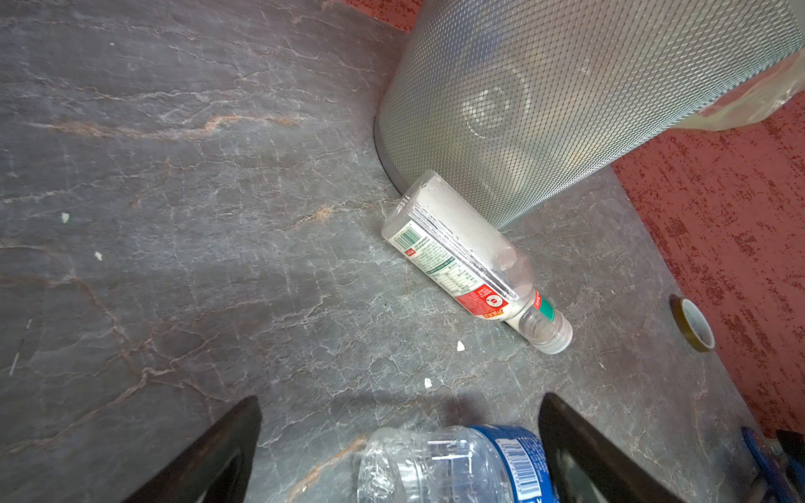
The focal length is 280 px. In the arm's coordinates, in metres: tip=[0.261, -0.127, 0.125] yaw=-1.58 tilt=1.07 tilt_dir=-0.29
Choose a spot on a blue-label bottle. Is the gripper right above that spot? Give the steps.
Blue-label bottle: pixel (457, 465)
Where the gripper would land: (314, 422)
Offset right in the image ≈ 0.083 m
Offset up in the image ≈ -0.022 m
Image right, in the arm's axes = (cos(yaw), sin(yaw)) = (cos(-1.58), sin(-1.58)) = (-0.009, -1.000)
Image up, in the arm's axes = (-sin(yaw), cos(yaw)) = (1.000, -0.009)
Move = offset right × image right + offset up × image up = 0.083 × (-0.009, -1.000) + (-0.022) × (1.000, -0.009) = (-0.023, -0.083) m
Target = tip + move = (0.261, -0.127) + (-0.023, -0.083) = (0.238, -0.210) m
Distance to move = √((-0.023)² + (-0.083)²) = 0.086 m
Lined up (within 0.02 m)? 0.086 ≥ 0.02, so no
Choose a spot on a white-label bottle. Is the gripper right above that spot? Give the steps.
White-label bottle: pixel (466, 261)
Where the gripper would land: (314, 422)
Offset right in the image ≈ 0.093 m
Offset up in the image ≈ 0.106 m
Image right, in the arm's axes = (cos(yaw), sin(yaw)) = (cos(-1.58), sin(-1.58)) = (-0.009, -1.000)
Image up, in the arm's axes = (-sin(yaw), cos(yaw)) = (1.000, -0.009)
Move = offset right × image right + offset up × image up = 0.093 × (-0.009, -1.000) + 0.106 × (1.000, -0.009) = (0.105, -0.094) m
Target = tip + move = (0.261, -0.127) + (0.105, -0.094) = (0.366, -0.221) m
Distance to move = √(0.105² + (-0.094)²) = 0.141 m
Lined up (within 0.02 m)? 0.141 ≥ 0.02, so no
